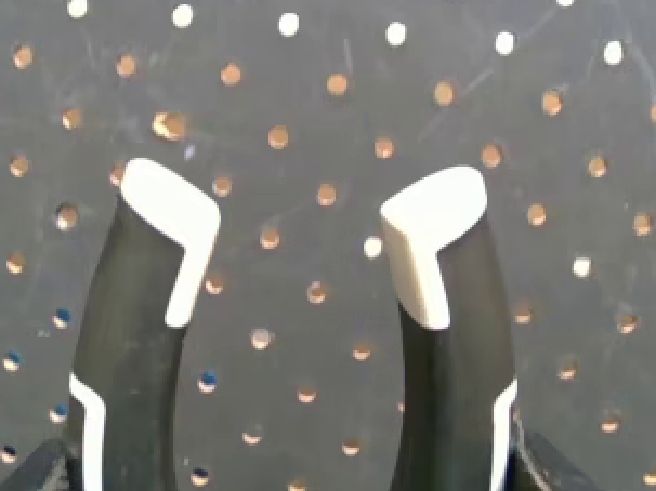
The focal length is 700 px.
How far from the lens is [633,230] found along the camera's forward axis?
0.175 meters

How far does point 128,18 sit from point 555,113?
4.08 inches

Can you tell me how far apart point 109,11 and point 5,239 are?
6.2 cm

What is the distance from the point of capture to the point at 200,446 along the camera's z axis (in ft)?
0.599

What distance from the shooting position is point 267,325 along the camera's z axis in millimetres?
176

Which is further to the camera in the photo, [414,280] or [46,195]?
[46,195]

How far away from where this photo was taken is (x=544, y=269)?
17.6cm

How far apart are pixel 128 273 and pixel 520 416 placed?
0.131 meters

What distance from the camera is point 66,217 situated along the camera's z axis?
17.2 centimetres

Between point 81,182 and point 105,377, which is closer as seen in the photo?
point 105,377

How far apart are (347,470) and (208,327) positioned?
2.05 inches

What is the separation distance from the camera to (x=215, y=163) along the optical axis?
0.554 ft

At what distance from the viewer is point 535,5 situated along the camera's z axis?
16.5 cm

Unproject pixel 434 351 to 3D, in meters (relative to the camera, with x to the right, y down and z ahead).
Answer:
(0.013, 0.013, 0.088)

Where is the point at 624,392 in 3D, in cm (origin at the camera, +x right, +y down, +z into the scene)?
(7.3, 3.7, 18.2)

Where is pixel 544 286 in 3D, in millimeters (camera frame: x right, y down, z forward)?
(52, 10, 177)

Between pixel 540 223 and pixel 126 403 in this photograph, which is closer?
pixel 126 403

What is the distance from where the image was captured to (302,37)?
0.539ft

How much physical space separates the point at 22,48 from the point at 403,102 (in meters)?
0.093

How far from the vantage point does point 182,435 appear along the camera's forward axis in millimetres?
182

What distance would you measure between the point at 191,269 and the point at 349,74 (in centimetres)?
9.8
